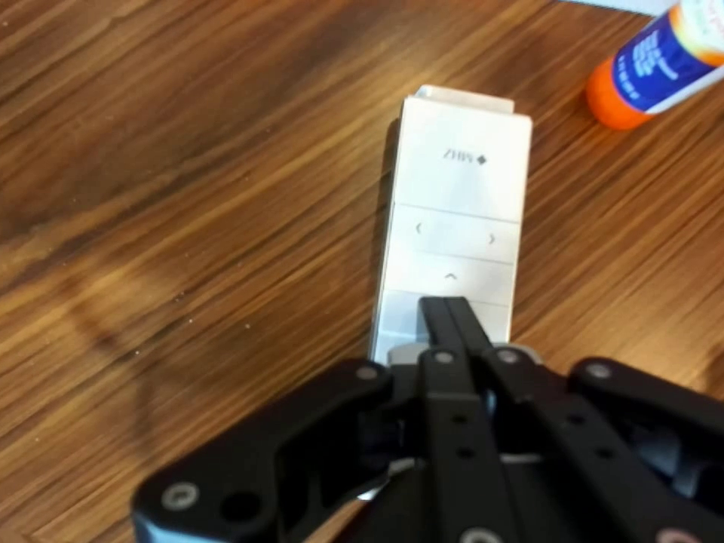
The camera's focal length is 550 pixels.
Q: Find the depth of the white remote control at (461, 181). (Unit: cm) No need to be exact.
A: 18
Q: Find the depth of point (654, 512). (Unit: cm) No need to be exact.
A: 7
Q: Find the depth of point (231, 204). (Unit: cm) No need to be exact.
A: 18
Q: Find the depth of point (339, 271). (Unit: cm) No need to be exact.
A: 19
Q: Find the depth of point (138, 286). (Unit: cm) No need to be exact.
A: 18
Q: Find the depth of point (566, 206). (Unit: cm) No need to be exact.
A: 20
